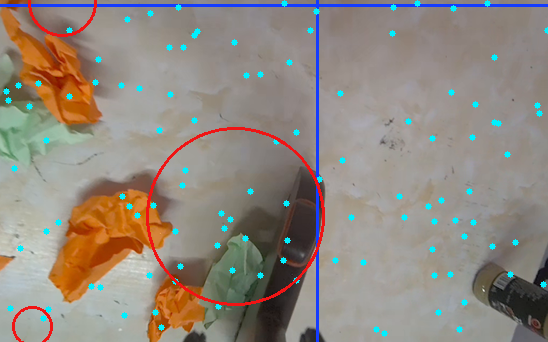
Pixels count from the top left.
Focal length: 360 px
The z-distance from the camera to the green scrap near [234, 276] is 0.254 m.
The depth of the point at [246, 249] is 0.255 m.
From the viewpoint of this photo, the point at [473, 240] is 0.379 m away.
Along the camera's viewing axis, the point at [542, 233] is 0.424 m out.
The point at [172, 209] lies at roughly 0.244 m from the camera.
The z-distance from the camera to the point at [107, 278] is 0.238 m.
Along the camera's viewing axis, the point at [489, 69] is 0.332 m out.
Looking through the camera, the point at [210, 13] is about 0.221 m away.
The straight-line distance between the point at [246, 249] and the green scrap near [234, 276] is 0.019 m.
